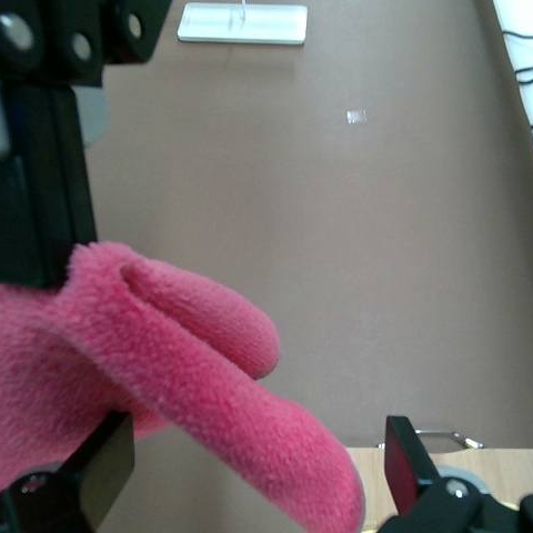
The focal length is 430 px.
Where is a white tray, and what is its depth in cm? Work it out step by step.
Pixel: (208, 22)
Edges: (181, 21), (306, 25)
Apparent size = √((306 - 181)² + (25 - 21)²) = 125 px
True size ≈ 23.8 cm
Distance from the camera = focal length × true size / apparent size = 430 × 23.8 / 125 = 81.9 cm
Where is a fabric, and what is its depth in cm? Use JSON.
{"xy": [144, 338], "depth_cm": 10.8}
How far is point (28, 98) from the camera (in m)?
0.094
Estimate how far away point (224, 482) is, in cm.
44.8
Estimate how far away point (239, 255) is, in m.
0.577
